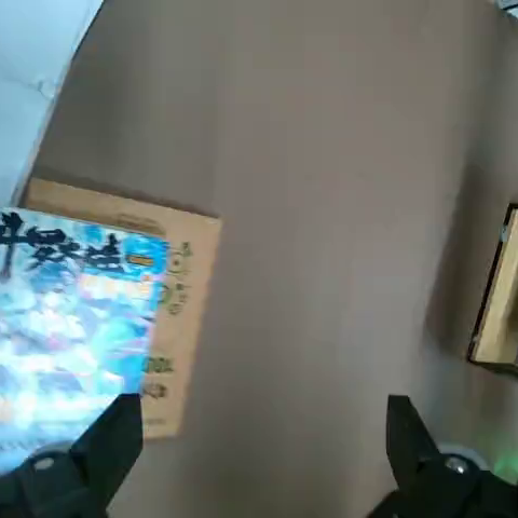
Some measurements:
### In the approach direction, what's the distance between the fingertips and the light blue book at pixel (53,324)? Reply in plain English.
Estimated 17.8 cm.

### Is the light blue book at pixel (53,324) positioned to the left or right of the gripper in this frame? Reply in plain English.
That's left.

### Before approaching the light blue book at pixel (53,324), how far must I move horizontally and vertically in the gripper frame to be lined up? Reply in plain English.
Move the gripper 18.7 cm left and 2.1 cm down.

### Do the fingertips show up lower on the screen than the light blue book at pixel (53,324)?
Yes.

